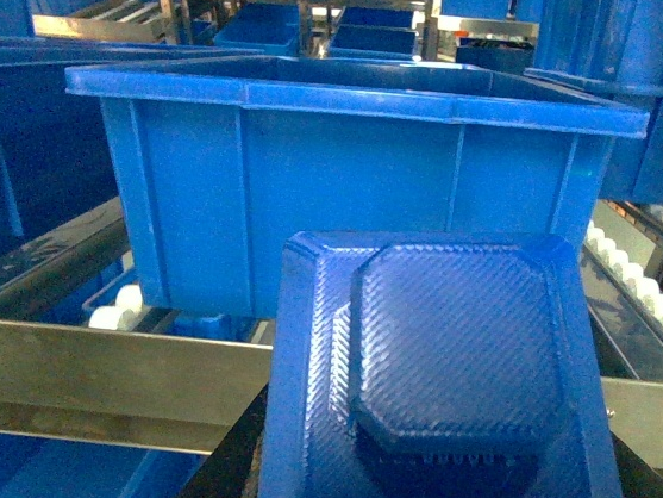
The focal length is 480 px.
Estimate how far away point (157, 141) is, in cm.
29.1
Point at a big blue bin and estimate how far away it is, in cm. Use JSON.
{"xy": [649, 31], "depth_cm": 63.2}
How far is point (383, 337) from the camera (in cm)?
6.2
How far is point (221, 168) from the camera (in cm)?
29.5
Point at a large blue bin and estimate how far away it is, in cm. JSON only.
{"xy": [286, 145], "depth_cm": 28.4}
